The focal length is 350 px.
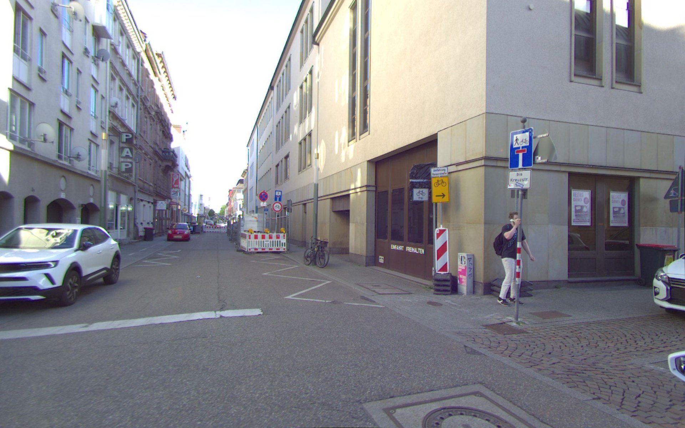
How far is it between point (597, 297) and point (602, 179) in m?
3.36

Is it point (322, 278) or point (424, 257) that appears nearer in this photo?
point (322, 278)

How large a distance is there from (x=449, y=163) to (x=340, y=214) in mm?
10464

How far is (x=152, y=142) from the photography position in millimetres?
33282

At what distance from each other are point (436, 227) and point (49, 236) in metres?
9.67

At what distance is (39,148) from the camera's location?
1234 centimetres

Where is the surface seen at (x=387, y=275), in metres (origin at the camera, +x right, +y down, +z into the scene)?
(1.35, 1.79, 11.07)

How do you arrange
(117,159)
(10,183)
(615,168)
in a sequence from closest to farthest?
(615,168) → (10,183) → (117,159)

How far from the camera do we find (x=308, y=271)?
38.2 feet

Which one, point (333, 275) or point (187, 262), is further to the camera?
point (187, 262)

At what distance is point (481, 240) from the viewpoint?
7940 mm

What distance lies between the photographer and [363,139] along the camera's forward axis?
1429 cm

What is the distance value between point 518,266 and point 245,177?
7282cm

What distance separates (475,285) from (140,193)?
27715mm

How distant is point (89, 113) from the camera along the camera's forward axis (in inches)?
686

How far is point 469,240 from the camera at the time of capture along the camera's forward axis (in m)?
8.34

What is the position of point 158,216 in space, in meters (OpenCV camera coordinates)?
(-19.94, 0.02, 37.62)

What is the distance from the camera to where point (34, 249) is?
22.1 feet

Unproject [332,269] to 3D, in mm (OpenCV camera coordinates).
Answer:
(-422, 1745, 12015)

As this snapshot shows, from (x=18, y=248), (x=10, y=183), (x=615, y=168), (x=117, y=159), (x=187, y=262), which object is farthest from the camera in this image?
(x=117, y=159)

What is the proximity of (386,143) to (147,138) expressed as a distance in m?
27.0

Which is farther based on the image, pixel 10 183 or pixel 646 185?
pixel 10 183

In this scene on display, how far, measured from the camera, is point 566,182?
29.4ft
